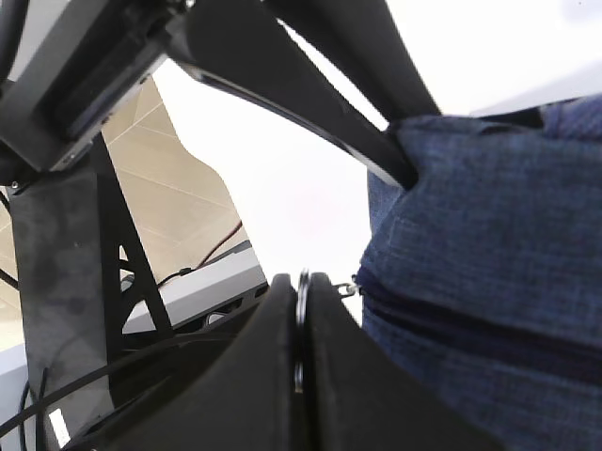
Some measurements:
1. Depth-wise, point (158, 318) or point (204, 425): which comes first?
Point (204, 425)
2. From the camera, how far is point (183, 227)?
About 144.5 centimetres
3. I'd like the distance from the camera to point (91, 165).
About 41.7 centimetres
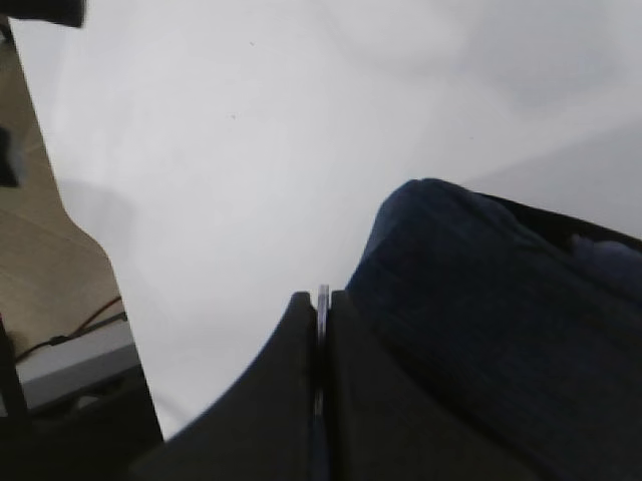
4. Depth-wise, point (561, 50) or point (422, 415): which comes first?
Point (422, 415)
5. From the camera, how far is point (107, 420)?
About 60.9 centimetres
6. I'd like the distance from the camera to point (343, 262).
About 34.5 centimetres
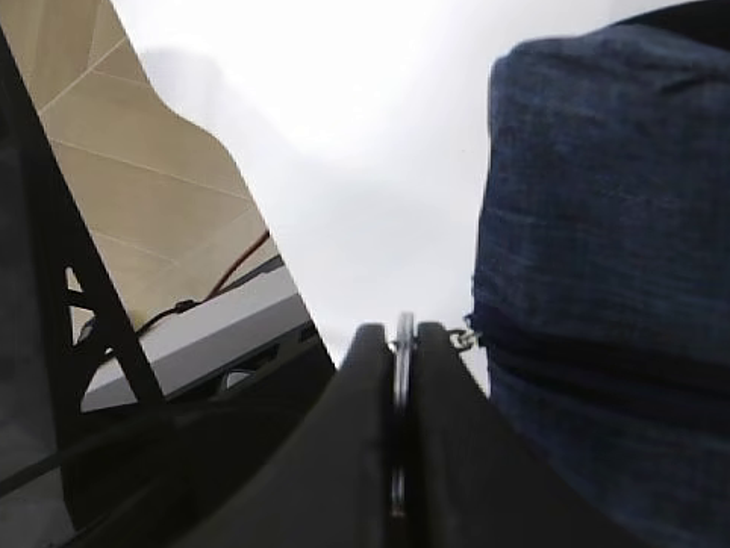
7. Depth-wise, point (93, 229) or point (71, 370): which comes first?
Point (71, 370)
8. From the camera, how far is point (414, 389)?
About 10.0 centimetres
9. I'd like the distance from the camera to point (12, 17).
About 164.1 centimetres
